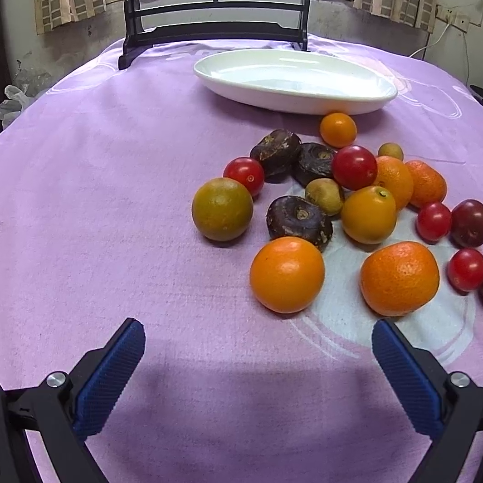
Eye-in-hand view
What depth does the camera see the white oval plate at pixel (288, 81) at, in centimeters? 33.8 cm.
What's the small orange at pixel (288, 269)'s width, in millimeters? 35 mm.
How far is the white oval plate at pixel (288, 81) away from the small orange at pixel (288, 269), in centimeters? 31.8 cm.
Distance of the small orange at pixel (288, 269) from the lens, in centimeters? 12.8 cm.
